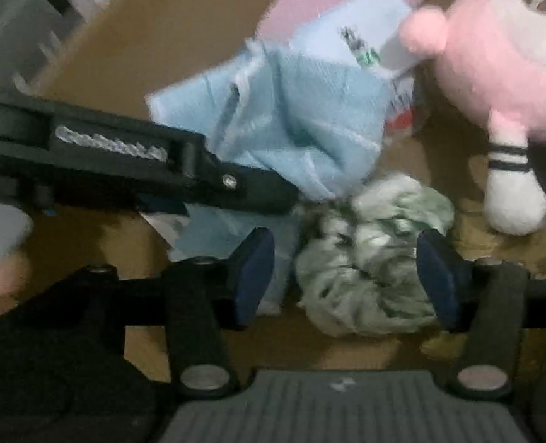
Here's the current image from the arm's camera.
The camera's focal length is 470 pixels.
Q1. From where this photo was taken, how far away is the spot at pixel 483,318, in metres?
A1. 0.073 m

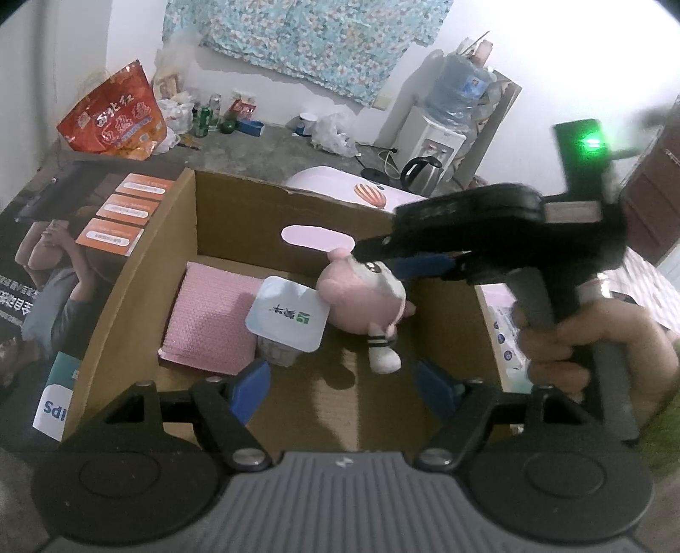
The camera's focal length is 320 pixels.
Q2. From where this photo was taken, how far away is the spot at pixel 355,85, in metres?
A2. 1.416 m

